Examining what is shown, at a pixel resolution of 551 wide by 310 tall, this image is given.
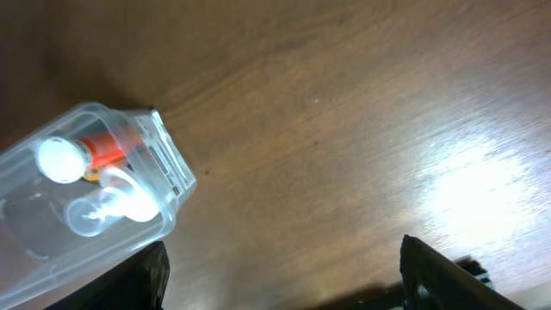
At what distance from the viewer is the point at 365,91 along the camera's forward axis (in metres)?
0.297

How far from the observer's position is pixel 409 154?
0.308 metres

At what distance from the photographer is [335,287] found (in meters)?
0.358

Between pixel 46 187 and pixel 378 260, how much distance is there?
17.29 inches

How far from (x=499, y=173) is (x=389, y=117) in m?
0.136

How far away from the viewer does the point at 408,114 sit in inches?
11.74

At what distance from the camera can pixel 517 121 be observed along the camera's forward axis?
11.35 inches

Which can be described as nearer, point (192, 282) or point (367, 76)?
point (367, 76)

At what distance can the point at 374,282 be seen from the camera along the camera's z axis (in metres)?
0.350

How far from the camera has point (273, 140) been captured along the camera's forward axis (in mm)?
320

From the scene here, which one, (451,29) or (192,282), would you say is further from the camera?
(192,282)

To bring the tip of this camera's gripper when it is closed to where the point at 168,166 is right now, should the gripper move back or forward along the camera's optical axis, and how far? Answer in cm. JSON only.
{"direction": "forward", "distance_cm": 19.3}

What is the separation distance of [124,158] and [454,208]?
35.2cm

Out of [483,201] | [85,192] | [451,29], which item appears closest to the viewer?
[451,29]

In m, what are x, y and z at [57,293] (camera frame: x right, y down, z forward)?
(-0.319, 0.206, 0.409)

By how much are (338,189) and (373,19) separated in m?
0.184

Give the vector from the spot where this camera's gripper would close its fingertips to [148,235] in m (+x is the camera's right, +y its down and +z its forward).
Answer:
(-0.116, 0.041, 0.165)

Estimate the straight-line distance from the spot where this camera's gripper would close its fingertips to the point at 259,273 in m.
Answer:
0.296

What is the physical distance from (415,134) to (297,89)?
0.450 feet

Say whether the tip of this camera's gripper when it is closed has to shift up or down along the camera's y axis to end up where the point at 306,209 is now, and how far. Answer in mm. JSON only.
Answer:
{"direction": "down", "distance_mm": 32}

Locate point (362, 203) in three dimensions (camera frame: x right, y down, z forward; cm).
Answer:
(10.5, 5.8, 32.7)

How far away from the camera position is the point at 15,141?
0.357m

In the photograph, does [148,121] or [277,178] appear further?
[277,178]

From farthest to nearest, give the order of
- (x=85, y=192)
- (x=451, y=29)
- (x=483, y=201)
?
(x=85, y=192)
(x=483, y=201)
(x=451, y=29)

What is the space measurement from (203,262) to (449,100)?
0.351 m

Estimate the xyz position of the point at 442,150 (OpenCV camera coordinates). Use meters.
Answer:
(0.185, -0.004, 0.303)

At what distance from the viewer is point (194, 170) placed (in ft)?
1.113
